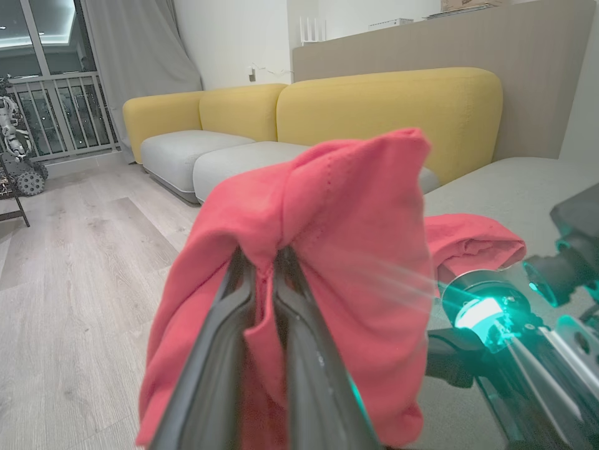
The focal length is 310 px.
Prompt: Identify the one closer to the camera: the spot at pixel <38, 375> or the spot at pixel <140, 282>.
Response: The spot at pixel <38, 375>

Prompt: Let me know the depth of the spot at pixel <131, 68>. Use mm.
Response: 2927 millimetres

Prompt: What's the 3D distance the spot at pixel <140, 282> to the spot at pixel <131, 68>? Use mm.
Response: 2776 millimetres

Prompt: Next, the distance between the spot at pixel <207, 242> and the spot at pixel <375, 239>. Use mm.
Response: 51 millimetres

Prompt: The spot at pixel <115, 147> and the spot at pixel <207, 242>: which is further from the camera?
Response: The spot at pixel <115, 147>

Prompt: Distance, the spot at pixel <115, 147> to the spot at pixel <38, 375>? Use mm.
Response: 3107 millimetres

Prompt: Is the spot at pixel <501, 214> out past 500 millimetres from the camera? (Y/N)
Response: Y

Prompt: Please tell me the depth of the spot at pixel <375, 239> as seen from the camera. Use mm.
Response: 91 millimetres

